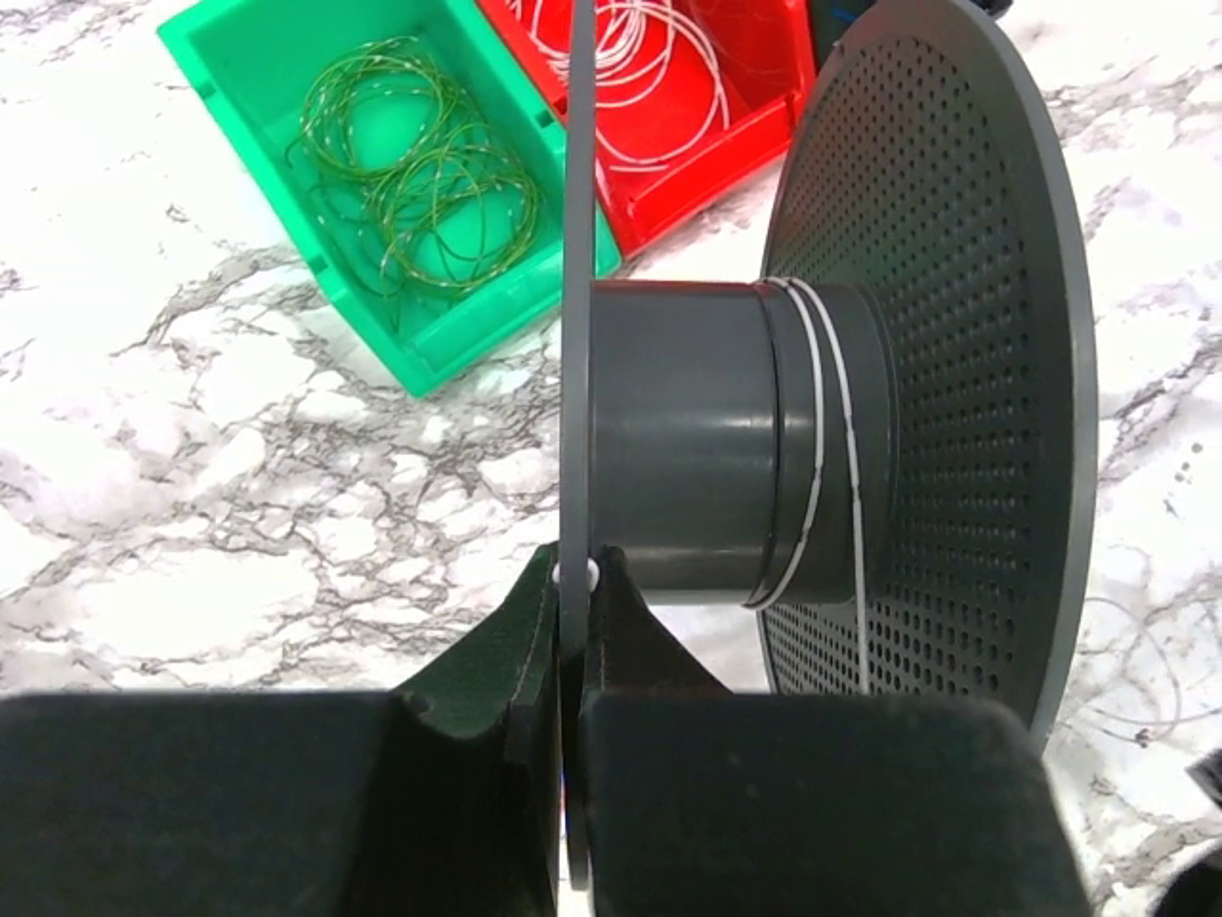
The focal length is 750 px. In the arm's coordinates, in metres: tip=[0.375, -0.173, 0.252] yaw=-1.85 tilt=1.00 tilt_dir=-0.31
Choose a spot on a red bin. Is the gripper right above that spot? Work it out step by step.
Red bin: pixel (757, 37)
Spot straight below the gripper: (583, 562)
Gap right in the image ≈ 0.082 m
Gap up in the image ≈ 0.248 m
Image right, in the arm's axes = (cos(yaw), sin(yaw)) = (cos(-1.85), sin(-1.85)) = (-0.276, -0.961)
Image up, in the arm's axes = (-sin(yaw), cos(yaw)) = (0.961, -0.276)
Move = gap right * image right + gap up * image up = 0.082 * (-0.276, -0.961) + 0.248 * (0.961, -0.276) = (0.216, -0.147) m
Target = tip + move = (0.375, -0.173) + (0.216, -0.147) = (0.591, -0.320) m
Length of the move = sqrt(0.216^2 + (-0.147)^2) = 0.261 m
Lined up (within 0.02 m)? 0.261 >= 0.02, so no
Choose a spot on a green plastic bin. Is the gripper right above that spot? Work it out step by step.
Green plastic bin: pixel (252, 56)
Spot straight below the gripper: (583, 562)
Gap right in the image ≈ -0.152 m
Gap up in the image ≈ 0.228 m
Image right, in the arm's axes = (cos(yaw), sin(yaw)) = (cos(-1.85), sin(-1.85)) = (-0.276, -0.961)
Image up, in the arm's axes = (-sin(yaw), cos(yaw)) = (0.961, -0.276)
Move = gap right * image right + gap up * image up = -0.152 * (-0.276, -0.961) + 0.228 * (0.961, -0.276) = (0.261, 0.083) m
Target = tip + move = (0.375, -0.173) + (0.261, 0.083) = (0.636, -0.090) m
Length of the move = sqrt(0.261^2 + 0.083^2) = 0.274 m
Lined up (within 0.02 m)? 0.274 >= 0.02, so no
